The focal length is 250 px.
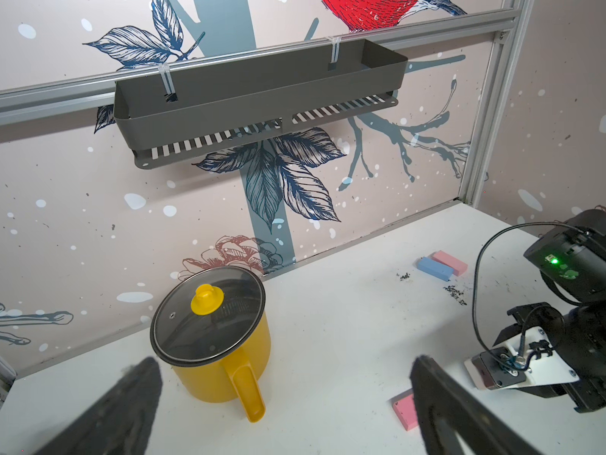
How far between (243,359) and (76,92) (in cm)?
39.7

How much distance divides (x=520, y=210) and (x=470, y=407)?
832 millimetres

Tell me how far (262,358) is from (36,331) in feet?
1.499

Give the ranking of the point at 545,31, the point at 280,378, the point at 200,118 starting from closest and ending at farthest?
1. the point at 200,118
2. the point at 280,378
3. the point at 545,31

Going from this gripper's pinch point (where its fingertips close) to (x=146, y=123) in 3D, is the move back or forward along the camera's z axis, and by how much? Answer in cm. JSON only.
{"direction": "forward", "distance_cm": 17.2}

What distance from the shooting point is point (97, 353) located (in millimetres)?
471

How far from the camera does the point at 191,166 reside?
46.5 cm

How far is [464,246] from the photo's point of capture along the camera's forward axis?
0.630 m

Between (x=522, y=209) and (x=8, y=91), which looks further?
(x=522, y=209)

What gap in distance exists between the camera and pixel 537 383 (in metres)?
0.289

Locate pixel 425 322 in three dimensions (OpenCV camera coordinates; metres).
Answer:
(0.216, 0.159, 0.478)

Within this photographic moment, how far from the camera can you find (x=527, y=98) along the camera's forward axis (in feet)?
2.039

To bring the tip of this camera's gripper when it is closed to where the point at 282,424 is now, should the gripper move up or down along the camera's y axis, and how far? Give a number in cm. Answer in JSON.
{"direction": "down", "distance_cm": 21.2}

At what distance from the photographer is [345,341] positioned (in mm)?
460

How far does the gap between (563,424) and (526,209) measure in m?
0.507

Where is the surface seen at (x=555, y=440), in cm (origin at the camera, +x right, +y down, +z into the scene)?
(30.4, 24.2, 33.9)

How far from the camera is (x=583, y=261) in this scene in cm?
25.7

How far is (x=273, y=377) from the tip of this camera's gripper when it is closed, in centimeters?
37.1

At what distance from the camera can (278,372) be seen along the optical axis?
42.3 cm

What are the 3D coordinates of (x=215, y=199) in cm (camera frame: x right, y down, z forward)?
(-18.2, -5.5, 51.3)

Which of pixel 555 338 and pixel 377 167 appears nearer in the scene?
pixel 555 338

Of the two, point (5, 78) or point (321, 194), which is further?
point (321, 194)

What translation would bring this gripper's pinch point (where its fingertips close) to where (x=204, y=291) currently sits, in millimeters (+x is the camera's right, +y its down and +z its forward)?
(-137, 38, 267)

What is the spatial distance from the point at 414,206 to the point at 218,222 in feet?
1.820

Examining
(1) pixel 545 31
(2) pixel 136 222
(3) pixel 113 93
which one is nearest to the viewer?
(3) pixel 113 93

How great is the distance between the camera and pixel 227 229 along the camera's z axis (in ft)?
1.808

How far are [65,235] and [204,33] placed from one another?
15.79 inches
